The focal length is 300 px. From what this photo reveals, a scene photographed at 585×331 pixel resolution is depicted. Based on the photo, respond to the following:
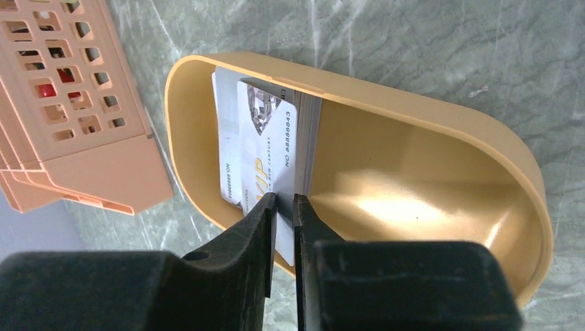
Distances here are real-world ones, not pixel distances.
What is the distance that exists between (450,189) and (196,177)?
0.152 metres

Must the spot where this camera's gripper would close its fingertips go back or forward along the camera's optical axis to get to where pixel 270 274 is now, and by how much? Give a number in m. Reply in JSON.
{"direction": "back", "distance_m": 0.028}

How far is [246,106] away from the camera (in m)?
0.151

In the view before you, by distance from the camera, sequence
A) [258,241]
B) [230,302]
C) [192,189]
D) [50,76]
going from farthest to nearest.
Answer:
[50,76], [192,189], [258,241], [230,302]

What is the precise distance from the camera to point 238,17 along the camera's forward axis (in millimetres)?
178

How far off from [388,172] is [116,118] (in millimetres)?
242

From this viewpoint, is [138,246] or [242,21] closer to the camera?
[242,21]

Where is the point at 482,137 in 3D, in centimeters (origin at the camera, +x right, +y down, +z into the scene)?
(5.4, -0.8, 8.7)

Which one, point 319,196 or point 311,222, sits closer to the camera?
point 311,222

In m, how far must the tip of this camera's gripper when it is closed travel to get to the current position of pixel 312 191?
0.039

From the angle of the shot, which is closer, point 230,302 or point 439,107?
point 230,302

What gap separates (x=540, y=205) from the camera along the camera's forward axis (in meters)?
0.081

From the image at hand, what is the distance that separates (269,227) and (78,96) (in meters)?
0.229

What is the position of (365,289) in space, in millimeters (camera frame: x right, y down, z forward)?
(7, 13, 31)

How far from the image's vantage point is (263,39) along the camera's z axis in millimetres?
173

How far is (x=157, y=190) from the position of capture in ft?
0.961

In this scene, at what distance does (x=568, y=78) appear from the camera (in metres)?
0.102

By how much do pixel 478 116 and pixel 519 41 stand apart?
3.0 cm

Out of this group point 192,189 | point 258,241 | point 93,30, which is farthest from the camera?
point 93,30

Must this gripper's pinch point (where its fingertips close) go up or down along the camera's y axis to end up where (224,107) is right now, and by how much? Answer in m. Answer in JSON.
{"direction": "up", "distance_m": 0.050}

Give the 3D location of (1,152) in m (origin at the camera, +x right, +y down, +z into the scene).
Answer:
(-0.322, -0.012, 0.322)

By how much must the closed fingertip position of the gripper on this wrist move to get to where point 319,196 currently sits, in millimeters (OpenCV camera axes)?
(19, 1, 34)

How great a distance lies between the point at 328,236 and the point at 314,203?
0.321 ft

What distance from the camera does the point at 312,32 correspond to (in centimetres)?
15.3

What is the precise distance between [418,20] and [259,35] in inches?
3.54

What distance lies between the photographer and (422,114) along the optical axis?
0.322 feet

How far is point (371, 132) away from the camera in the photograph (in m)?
0.149
